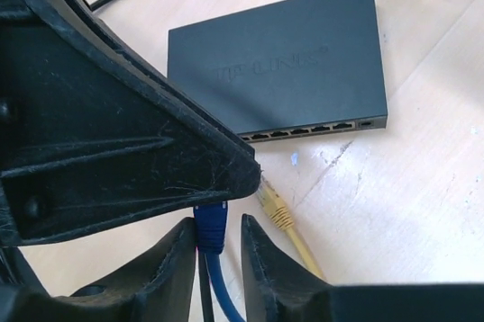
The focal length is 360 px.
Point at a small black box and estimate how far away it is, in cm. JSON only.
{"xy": [289, 67], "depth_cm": 24.8}
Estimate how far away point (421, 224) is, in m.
0.221
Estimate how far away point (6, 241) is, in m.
0.101
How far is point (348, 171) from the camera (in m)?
0.244
